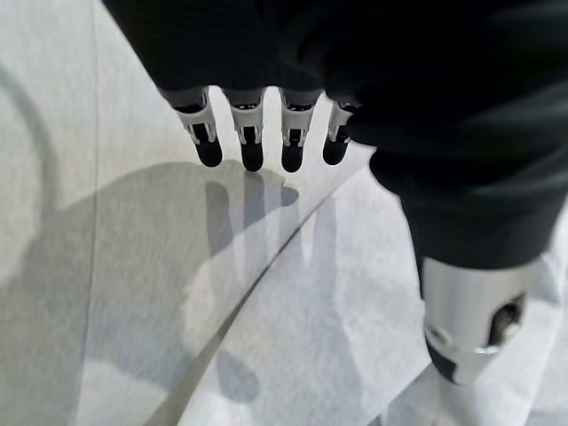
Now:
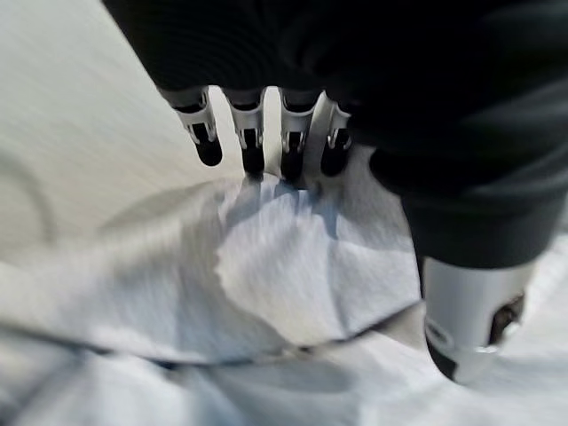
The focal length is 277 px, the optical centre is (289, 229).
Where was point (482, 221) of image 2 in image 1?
on the gripper
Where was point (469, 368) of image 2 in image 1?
on the gripper
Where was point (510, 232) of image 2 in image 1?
on the gripper
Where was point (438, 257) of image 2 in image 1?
on the gripper
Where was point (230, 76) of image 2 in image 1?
on the gripper
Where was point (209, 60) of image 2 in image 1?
on the gripper
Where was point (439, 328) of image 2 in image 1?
on the gripper
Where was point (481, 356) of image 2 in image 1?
on the gripper
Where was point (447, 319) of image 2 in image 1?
on the gripper
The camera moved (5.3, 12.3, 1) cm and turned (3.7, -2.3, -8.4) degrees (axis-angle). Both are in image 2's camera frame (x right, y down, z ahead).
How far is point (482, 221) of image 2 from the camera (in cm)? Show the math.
Same point in image 1: it moves with the camera, so can't triangulate
Estimated depth ~ 6.2 cm
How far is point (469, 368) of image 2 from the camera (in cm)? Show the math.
Same point in image 1: it moves with the camera, so can't triangulate
Estimated depth ~ 9.2 cm
